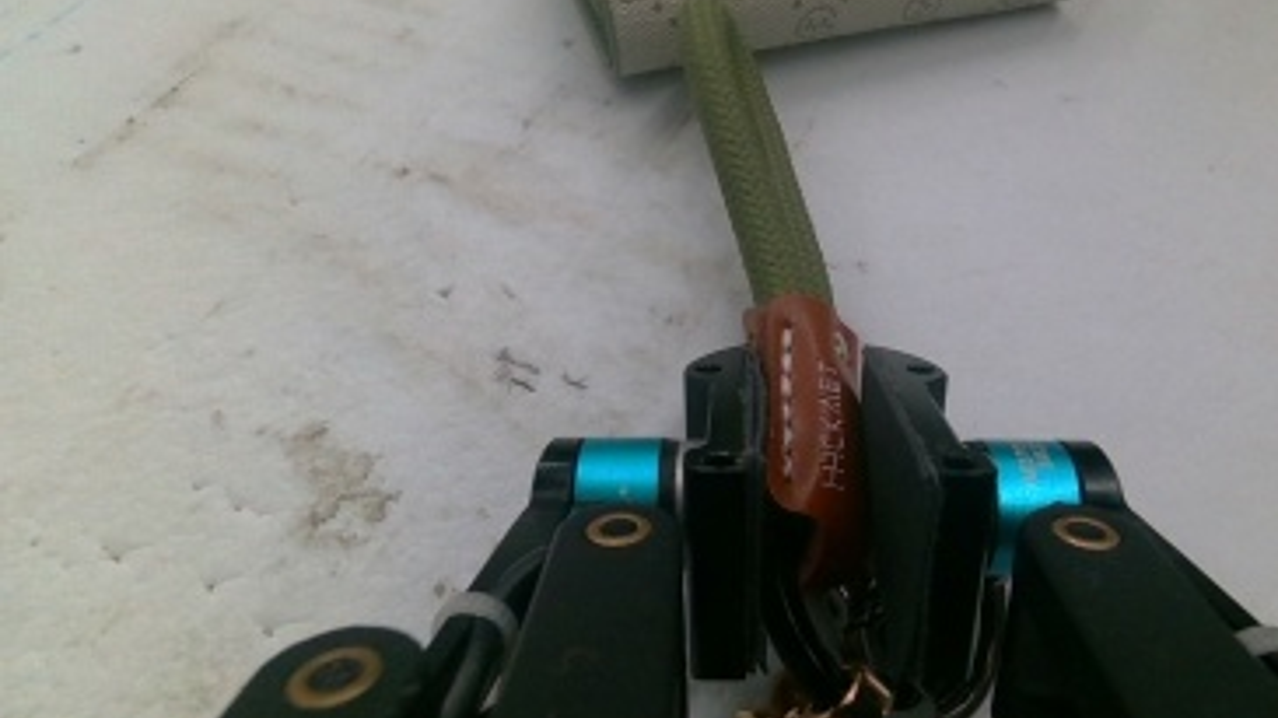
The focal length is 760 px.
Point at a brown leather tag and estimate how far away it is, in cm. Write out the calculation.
Location: (807, 344)
Edge pixels: (797, 294), (836, 582)
Size in the image = sqrt((836 - 797)^2 + (582 - 294)^2) = 291 px
Actual size: about 3.6 cm
Distance from the camera = focal length * actual size / size in the image = 760 * 3.6 / 291 = 9.4 cm
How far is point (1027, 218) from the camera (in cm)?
14.4
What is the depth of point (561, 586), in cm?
6.4
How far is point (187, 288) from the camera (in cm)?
12.8
